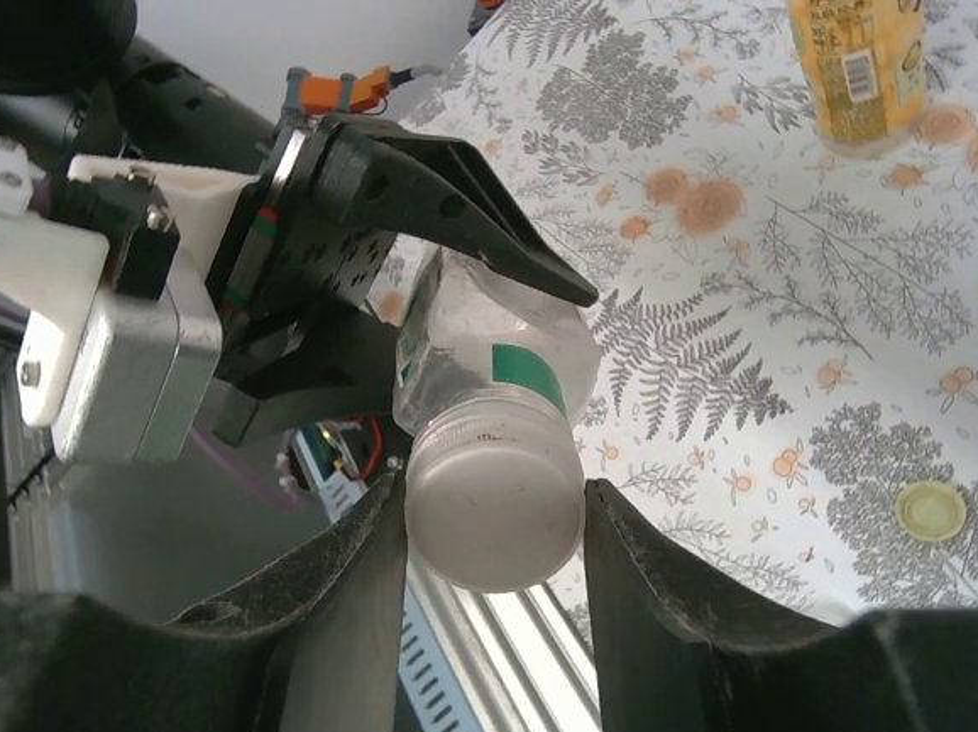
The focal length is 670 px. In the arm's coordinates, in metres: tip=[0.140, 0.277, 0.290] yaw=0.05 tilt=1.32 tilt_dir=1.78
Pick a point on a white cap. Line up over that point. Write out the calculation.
White cap: at (491, 508)
Spot straight below the gripper: (499, 488)
Gap right in the image ≈ 0.004 m
Gap up in the image ≈ -0.007 m
Image right, in the arm's axes = (cos(yaw), sin(yaw)) = (cos(0.05), sin(0.05)) = (0.999, 0.050)
Image up, in the arm's axes = (-sin(yaw), cos(yaw)) = (-0.050, 0.999)
Move = gap right * image right + gap up * image up = 0.004 * (0.999, 0.050) + (-0.007) * (-0.050, 0.999) = (0.004, -0.007) m
Target = tip + move = (0.140, 0.277) + (0.004, -0.007) = (0.144, 0.270) m
Length of the move = sqrt(0.004^2 + (-0.007)^2) = 0.008 m
Lined up before moving (within 0.02 m)? 0.008 < 0.02, so yes
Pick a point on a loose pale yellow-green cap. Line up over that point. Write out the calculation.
Loose pale yellow-green cap: at (931, 504)
Spot straight below the gripper: (499, 488)
Gap right in the image ≈ 0.087 m
Gap up in the image ≈ 0.046 m (as if seen from straight overhead; perspective puts the point's pixel below the landing spot)
Image right, in the arm's axes = (cos(yaw), sin(yaw)) = (cos(0.05), sin(0.05)) = (0.999, 0.050)
Image up, in the arm's axes = (-sin(yaw), cos(yaw)) = (-0.050, 0.999)
Move = gap right * image right + gap up * image up = 0.087 * (0.999, 0.050) + 0.046 * (-0.050, 0.999) = (0.085, 0.050) m
Target = tip + move = (0.140, 0.277) + (0.085, 0.050) = (0.225, 0.327) m
Length of the move = sqrt(0.085^2 + 0.050^2) = 0.099 m
Lined up before moving (within 0.02 m)? 0.099 >= 0.02, so no
